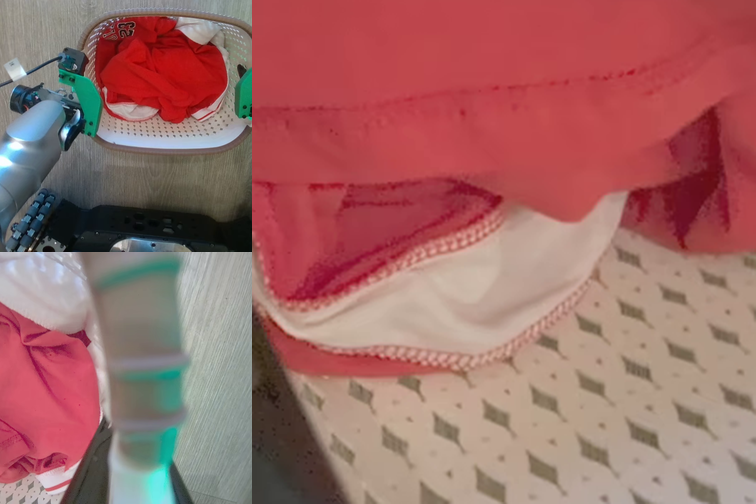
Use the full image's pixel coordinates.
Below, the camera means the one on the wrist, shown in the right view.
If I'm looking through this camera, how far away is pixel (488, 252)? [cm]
16.5
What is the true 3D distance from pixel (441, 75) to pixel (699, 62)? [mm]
43
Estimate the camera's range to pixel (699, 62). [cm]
15.0
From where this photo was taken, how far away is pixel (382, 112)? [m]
0.131
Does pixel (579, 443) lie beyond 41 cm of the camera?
No.
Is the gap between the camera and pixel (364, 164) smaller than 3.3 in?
No.
